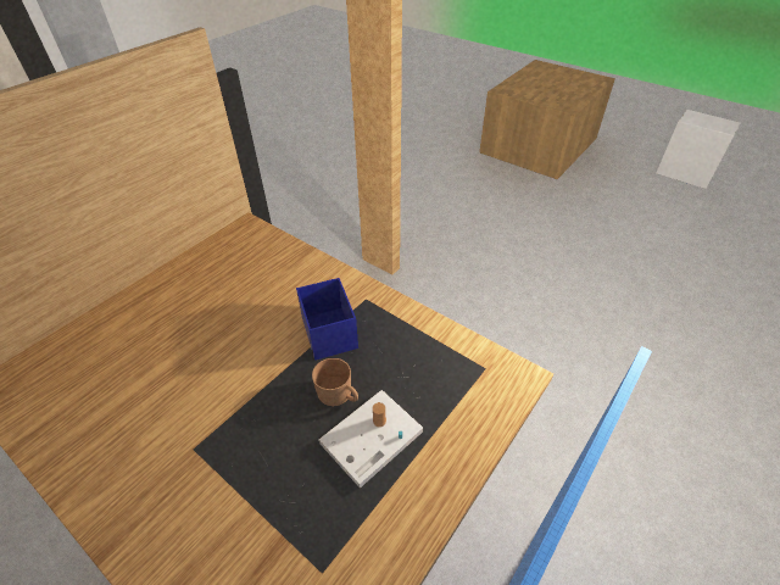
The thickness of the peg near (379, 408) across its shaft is 0.028 m.
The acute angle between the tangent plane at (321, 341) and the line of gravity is 0 degrees.
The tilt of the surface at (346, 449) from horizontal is 1 degree.
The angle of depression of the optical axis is 45 degrees.
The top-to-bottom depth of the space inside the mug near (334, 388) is 0.064 m.
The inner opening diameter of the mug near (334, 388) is 0.083 m.
